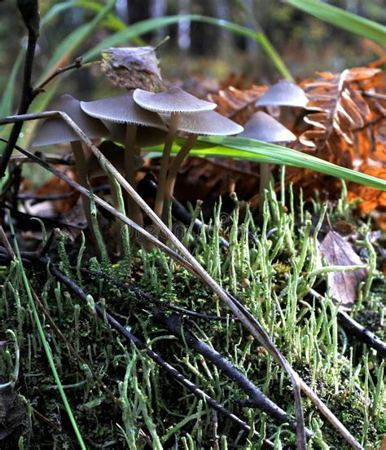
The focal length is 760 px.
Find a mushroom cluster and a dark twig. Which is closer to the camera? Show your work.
Mushroom cluster: at (155, 129), depth ≈ 35.7 cm
Dark twig: at (153, 353), depth ≈ 27.9 cm
Compare the depths: 27.9 < 35.7
Closer: dark twig
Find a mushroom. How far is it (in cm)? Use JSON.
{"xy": [131, 120], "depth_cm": 32.1}
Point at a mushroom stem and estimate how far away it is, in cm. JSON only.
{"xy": [165, 164], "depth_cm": 34.3}
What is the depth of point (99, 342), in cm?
29.8
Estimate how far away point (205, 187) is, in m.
0.416
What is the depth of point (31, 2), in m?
0.280
